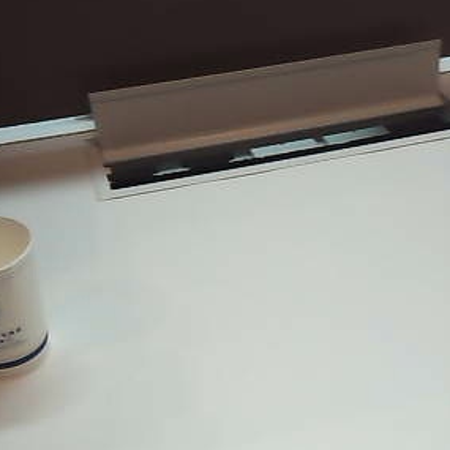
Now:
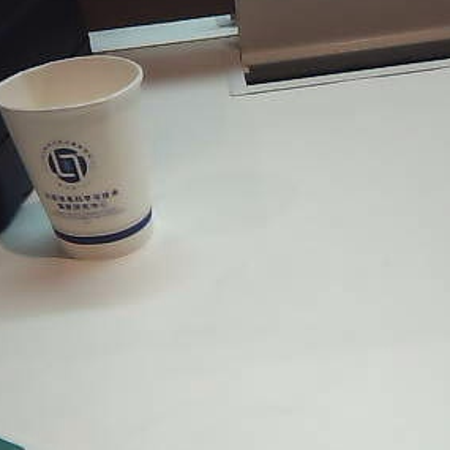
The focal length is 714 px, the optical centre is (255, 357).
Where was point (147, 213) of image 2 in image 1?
[45, 337]
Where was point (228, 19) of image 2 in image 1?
[85, 118]
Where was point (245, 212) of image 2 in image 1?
[126, 324]
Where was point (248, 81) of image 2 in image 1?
[112, 184]
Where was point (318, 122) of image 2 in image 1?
[177, 228]
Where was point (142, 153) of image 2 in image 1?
[38, 293]
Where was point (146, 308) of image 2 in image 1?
[55, 423]
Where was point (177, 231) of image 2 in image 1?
[71, 346]
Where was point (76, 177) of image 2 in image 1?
out of view
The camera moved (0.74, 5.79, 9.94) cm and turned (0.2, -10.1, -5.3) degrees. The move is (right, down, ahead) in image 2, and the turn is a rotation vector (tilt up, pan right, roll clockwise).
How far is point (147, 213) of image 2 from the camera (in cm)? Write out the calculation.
Same point in image 1: (45, 337)
Lens distortion: small
Corrected for the turn = (45, 337) rotated by (-0.2, 10.1, 5.3) degrees = (179, 327)
Shift in y = 327 - 213 = 114 px
Pixels from centre = 327 - 357 = -30 px
Depth = (focal length · move down - pixels from centre · move ahead) / shift = (714 · 5.79 - (-30) · 9.94) / 114 = (4134.06 - (-298.2)) / 114 = 4432.26 / 114 = 38.9 cm
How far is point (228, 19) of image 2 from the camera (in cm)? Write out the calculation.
Same point in image 1: (85, 118)
Lens distortion: small
Corrected for the turn = (85, 118) rotated by (-0.2, 10.1, 5.3) degrees = (236, 118)
Shift in y = 118 - 19 = 99 px
Pixels from centre = 118 - 357 = -239 px
Depth = (focal length · move down - pixels from centre · move ahead) / shift = (714 · 5.79 - (-239) · 9.94) / 99 = (4134.06 - (-2375.66)) / 99 = 6509.72 / 99 = 65.8 cm
